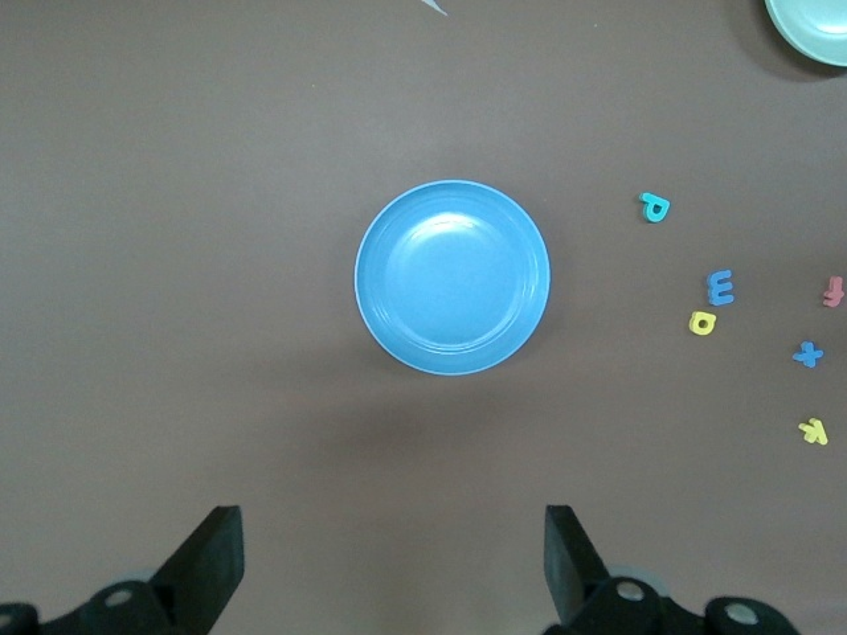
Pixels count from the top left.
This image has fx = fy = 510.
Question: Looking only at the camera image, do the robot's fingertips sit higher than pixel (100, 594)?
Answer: Yep.

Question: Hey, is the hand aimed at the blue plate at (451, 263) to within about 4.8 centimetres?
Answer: nope

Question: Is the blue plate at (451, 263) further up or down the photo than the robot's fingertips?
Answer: In the photo, the blue plate at (451, 263) appears further up.

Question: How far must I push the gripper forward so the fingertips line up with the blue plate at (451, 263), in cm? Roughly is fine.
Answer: 38 centimetres ahead.

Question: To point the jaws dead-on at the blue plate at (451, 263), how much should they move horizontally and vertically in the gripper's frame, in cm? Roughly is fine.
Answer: Move the gripper 3 centimetres right and 9 centimetres up.

